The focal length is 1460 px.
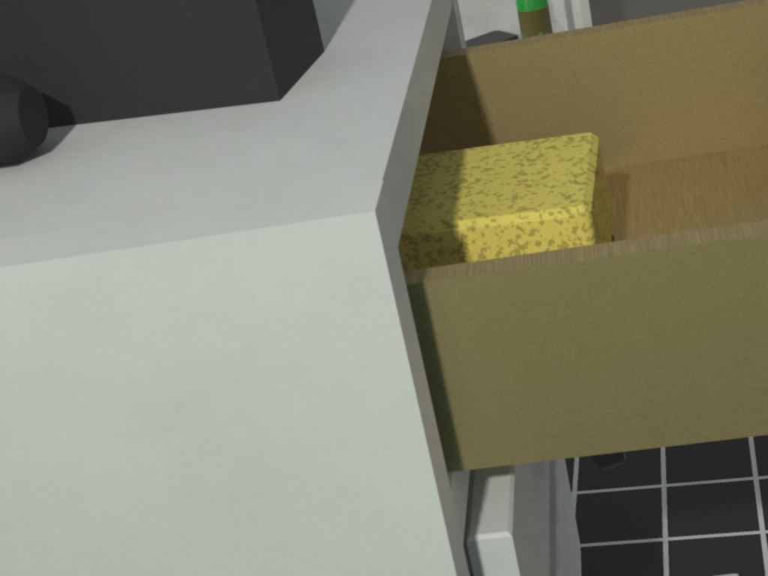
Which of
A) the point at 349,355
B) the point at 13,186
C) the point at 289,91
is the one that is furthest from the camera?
the point at 289,91

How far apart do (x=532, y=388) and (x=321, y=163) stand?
0.248 feet

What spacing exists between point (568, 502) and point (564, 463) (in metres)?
0.016

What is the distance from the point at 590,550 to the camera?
2.566 feet

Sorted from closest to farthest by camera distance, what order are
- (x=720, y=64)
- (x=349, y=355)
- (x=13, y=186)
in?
(x=349, y=355) < (x=13, y=186) < (x=720, y=64)

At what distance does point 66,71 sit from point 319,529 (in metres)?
0.154

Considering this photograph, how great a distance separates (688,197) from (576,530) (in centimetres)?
17.3

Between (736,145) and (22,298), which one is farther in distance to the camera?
(736,145)

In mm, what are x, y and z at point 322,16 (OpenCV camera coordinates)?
(-20, -89, 478)

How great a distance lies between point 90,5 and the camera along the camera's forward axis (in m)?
0.403

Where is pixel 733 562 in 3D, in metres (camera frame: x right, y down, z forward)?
(0.179, 0.141, 0.749)

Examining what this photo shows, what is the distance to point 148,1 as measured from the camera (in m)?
0.398

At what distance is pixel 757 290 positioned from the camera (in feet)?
1.121

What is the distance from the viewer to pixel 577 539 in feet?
1.978

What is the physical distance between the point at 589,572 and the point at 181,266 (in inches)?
19.41

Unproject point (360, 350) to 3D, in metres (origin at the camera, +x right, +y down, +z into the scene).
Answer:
(-0.005, 0.014, 0.328)

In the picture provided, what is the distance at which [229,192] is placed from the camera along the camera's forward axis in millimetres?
343

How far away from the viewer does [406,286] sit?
35.1cm

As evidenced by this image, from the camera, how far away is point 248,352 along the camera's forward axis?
1.085ft

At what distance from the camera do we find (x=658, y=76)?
510 millimetres

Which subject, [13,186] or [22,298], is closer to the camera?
[22,298]

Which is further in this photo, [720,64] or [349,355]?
[720,64]

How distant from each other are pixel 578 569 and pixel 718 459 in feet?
0.904
